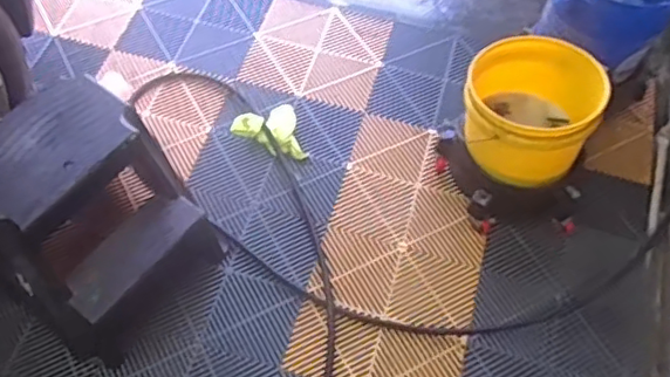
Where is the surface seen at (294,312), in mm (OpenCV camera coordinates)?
(-101, 297, 1587)

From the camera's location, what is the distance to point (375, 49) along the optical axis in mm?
2074

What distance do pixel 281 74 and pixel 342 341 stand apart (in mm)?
853

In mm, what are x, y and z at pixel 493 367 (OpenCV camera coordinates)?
(357, 409, 1549)

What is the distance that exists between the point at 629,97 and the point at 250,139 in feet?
3.503

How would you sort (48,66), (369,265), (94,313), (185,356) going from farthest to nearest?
(48,66) > (369,265) > (185,356) > (94,313)

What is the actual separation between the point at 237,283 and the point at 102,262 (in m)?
0.328

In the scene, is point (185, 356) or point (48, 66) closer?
point (185, 356)

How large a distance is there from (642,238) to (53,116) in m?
1.414

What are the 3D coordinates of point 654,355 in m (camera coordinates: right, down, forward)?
(0.740, 0.393, 1.622)

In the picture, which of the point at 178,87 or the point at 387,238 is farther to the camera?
the point at 178,87

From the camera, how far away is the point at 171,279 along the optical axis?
1.570 metres

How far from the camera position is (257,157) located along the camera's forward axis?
71.23 inches

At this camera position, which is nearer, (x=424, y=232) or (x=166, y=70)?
(x=424, y=232)

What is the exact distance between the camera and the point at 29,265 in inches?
51.16

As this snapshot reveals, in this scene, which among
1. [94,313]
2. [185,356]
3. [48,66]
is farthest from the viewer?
[48,66]

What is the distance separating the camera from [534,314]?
1618 millimetres

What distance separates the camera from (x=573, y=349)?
1.603m

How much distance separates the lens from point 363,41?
6.854 feet

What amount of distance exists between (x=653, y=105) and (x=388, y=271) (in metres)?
0.962

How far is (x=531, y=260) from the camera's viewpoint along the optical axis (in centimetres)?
166.7

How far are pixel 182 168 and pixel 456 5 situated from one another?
106.1 cm

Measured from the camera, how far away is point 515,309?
1.620 metres
